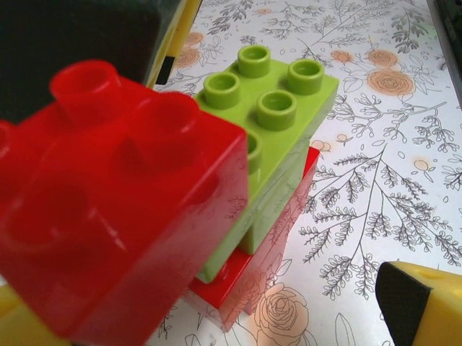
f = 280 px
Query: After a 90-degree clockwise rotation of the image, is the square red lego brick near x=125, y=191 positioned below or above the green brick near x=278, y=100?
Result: above
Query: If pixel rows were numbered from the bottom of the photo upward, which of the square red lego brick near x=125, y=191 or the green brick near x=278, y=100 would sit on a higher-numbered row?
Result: the green brick
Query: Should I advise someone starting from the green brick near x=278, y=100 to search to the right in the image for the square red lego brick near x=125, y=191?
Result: no
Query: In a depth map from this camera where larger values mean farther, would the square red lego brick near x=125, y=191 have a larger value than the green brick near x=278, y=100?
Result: no
